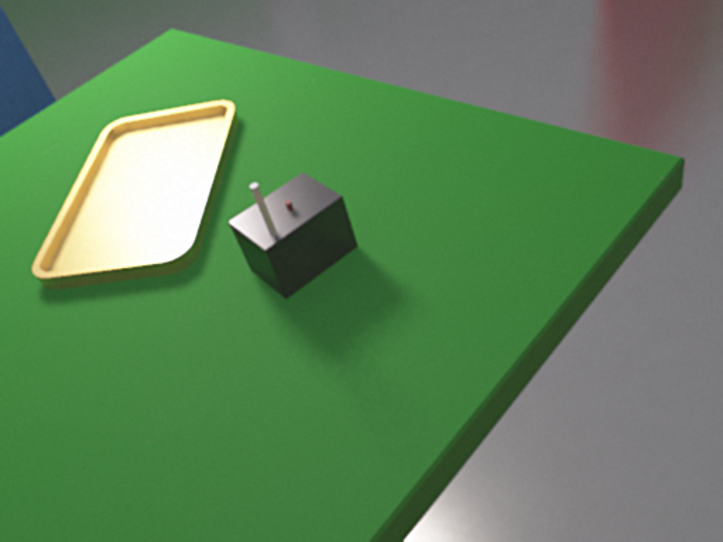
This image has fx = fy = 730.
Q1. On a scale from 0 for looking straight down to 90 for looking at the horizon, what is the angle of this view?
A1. ~47 deg

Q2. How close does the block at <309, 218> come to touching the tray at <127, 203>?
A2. ~5.0 centimetres

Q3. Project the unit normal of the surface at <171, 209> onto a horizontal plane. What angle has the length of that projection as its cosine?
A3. ~90 deg

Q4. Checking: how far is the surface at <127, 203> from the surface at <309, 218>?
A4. ~21.3 centimetres

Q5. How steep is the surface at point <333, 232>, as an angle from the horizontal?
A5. ~90 deg

